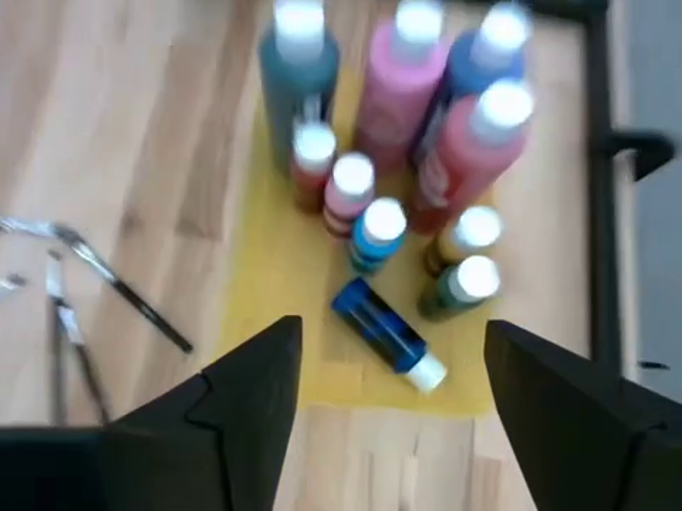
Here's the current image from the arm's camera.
Input: For this image, determine the depth of the spot at (x=601, y=57).
Output: roughly 455 mm
Input: depth of the spot at (x=380, y=479)
Output: roughly 348 mm
Input: Let me know the depth of the spot at (x=476, y=61).
Output: roughly 284 mm
Input: Which object lies further away from the lens, the spot at (x=70, y=413) or the spot at (x=658, y=308)?
Output: the spot at (x=658, y=308)
Input: How far off is the spot at (x=601, y=57) from the spot at (x=309, y=163)?
Output: roughly 347 mm
Input: what's the real distance the spot at (x=476, y=61) to the spot at (x=658, y=308)
Output: roughly 1409 mm
